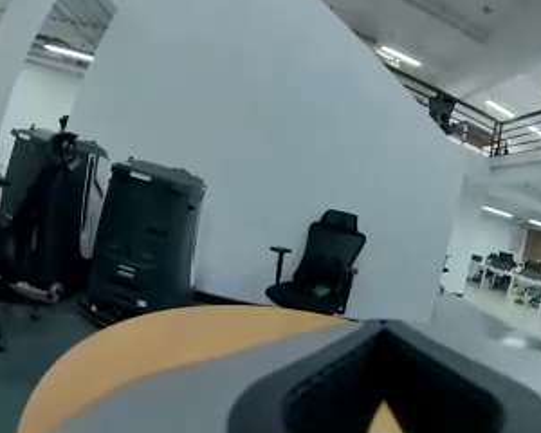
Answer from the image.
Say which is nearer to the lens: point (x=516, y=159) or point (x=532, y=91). point (x=516, y=159)
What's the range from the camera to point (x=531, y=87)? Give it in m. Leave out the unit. 4.10
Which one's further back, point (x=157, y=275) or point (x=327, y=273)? point (x=327, y=273)
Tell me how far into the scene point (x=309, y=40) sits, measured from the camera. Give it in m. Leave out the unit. 2.20
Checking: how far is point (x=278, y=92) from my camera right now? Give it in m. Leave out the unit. 2.25
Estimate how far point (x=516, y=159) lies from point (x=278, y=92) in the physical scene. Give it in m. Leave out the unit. 3.79
